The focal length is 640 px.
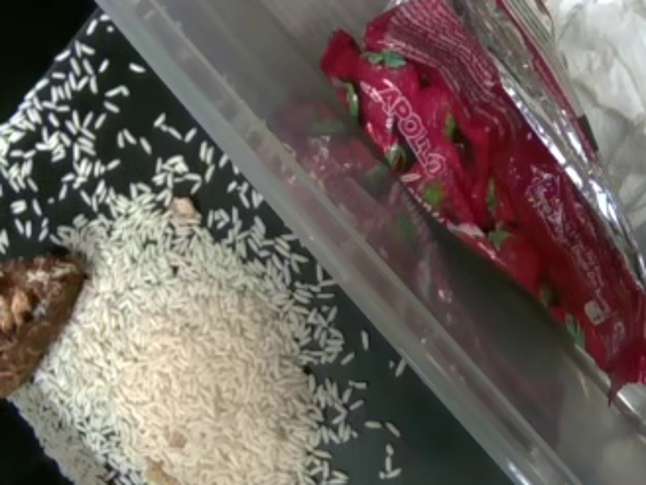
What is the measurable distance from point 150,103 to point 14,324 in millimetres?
98

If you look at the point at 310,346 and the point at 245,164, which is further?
the point at 310,346

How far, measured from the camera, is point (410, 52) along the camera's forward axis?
0.175 metres

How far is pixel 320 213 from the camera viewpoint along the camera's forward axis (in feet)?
0.412

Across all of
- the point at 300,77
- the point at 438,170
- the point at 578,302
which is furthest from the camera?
the point at 300,77

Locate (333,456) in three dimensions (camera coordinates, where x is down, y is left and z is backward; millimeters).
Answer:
(78, -4, -232)

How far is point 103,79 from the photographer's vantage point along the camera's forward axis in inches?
10.08

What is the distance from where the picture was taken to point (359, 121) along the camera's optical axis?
20.2 cm

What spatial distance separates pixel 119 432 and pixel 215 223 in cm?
9.5

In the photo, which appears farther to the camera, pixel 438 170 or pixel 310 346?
pixel 310 346

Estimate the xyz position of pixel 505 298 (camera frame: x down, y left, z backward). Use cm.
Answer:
(1.6, -5.3, -18.2)

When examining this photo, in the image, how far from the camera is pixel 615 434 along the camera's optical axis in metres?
0.189

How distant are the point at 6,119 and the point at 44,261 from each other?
0.206 ft

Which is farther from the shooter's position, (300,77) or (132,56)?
(132,56)

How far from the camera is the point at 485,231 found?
17.0 centimetres

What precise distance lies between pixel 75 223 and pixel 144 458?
97mm

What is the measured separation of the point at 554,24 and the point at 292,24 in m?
0.093

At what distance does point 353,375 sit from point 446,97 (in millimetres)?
104

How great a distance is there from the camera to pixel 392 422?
22.5 cm

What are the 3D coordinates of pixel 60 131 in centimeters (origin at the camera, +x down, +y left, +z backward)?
(-4.4, 10.3, -26.3)

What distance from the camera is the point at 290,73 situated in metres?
0.211

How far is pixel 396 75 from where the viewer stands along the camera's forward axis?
187 mm

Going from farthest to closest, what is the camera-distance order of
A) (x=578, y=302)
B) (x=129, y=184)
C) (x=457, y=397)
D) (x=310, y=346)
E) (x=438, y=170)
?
(x=129, y=184) → (x=310, y=346) → (x=438, y=170) → (x=578, y=302) → (x=457, y=397)
